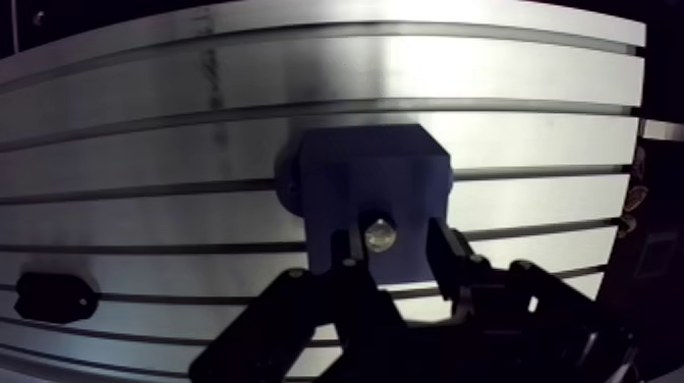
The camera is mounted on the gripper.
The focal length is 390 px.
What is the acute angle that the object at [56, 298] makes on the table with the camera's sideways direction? 3°
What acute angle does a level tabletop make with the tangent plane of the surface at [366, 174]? 7°
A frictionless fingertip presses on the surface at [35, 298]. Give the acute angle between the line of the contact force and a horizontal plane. 42°
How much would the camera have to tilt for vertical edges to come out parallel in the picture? 67°
